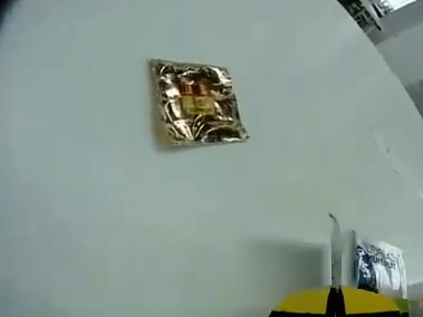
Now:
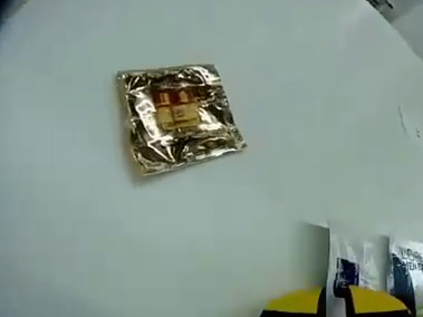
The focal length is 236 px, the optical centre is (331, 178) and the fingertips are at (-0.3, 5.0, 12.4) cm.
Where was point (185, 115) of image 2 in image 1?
[204, 105]
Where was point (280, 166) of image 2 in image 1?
[273, 159]
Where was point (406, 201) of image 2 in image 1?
[374, 206]
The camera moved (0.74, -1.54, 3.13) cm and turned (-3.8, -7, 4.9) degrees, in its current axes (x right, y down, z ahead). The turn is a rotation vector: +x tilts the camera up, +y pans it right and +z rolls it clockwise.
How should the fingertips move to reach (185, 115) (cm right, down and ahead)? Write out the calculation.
Match in image 1: (204, 105)
Lens distortion: large, but it mostly cancels out here
Without the rotation = (204, 105) rotated by (3.8, 7, -4.9) degrees = (231, 102)
Shift in x = 231 - 185 = 46 px
Pixels from centre = 231 - 331 = -100 px
Depth = (focal length × move right - pixels from centre × move ahead) / shift = (236 × 0.74 - (-100) × 3.13) / 46 = (174.64 - (-313)) / 46 = 487.64 / 46 = 10.6 cm
Right of the camera ≈ -7.9 cm
Down from the camera ≈ -3.4 cm
From the fingertips = (right, down, depth) - fingertips = (-7.9, -3.4, 10.6) - (-0.3, 5.0, 12.4) = (-7.6, -8.4, -1.8) cm
Between the fingers? no
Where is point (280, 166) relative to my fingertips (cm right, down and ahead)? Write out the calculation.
Match in image 1: (273, 159)
Lens distortion: small
Without the rotation = (273, 159) rotated by (3.8, 7, -4.9) degrees = (300, 147)
Shift in x = 300 - 280 = 20 px
Pixels from centre = 300 - 331 = -31 px
Depth = (focal length × move right - pixels from centre × move ahead) / shift = (236 × 0.74 - (-31) × 3.13) / 20 = (174.64 - (-97.03)) / 20 = 271.67 / 20 = 13.6 cm
Right of the camera = (x - centre x) × depth / focal length = (280 - 331) × 13.6 / 236 = -2.9 cm
Down from the camera = (y - centre y) × depth / focal length = (166 - 178) × 13.6 / 236 = -0.7 cm
From the fingertips = (right, down, depth) - fingertips = (-2.9, -0.7, 13.6) - (-0.3, 5.0, 12.4) = (-2.6, -5.7, 1.2) cm
Between the fingers? no
